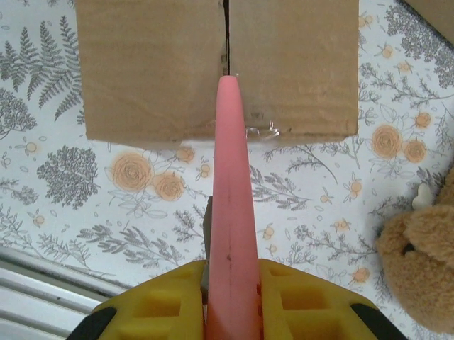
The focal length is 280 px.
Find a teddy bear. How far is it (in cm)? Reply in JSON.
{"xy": [415, 241], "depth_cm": 25.8}
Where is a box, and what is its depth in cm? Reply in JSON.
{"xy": [153, 59], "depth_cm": 12.5}
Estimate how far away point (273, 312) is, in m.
0.06
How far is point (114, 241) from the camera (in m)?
0.29
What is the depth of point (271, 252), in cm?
31.2
